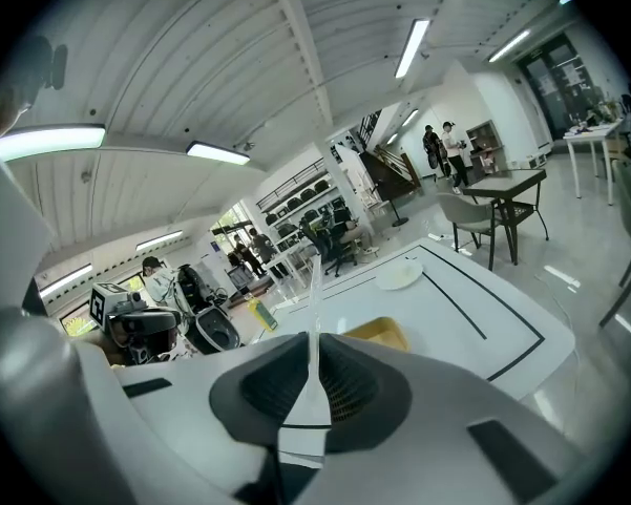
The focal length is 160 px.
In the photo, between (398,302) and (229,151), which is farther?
(229,151)

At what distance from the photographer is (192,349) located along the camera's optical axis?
1.488 meters

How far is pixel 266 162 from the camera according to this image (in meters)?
3.715

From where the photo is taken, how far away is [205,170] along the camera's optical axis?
2.460 m

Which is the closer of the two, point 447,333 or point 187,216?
point 447,333

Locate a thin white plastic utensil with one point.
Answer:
(313, 289)

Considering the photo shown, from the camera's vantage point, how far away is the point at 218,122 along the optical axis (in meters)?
1.662

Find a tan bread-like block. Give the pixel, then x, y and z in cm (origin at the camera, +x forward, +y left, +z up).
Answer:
(379, 331), at (30.6, -13.7, -16.8)

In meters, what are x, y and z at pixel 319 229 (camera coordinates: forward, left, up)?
(2.847, -0.077, 0.418)

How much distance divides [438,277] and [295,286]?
3350 mm

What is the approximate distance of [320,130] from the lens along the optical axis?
3.298m

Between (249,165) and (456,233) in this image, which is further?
(249,165)

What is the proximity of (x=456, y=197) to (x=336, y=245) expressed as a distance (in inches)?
78.83

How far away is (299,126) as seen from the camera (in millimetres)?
2889

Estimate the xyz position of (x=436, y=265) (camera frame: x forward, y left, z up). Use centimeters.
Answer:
(41.0, -36.2, -3.7)

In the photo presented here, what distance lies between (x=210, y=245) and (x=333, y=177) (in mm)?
4391

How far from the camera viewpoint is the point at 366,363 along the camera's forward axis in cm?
7.3

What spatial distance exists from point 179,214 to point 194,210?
2.104 feet

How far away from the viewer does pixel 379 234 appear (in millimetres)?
3631
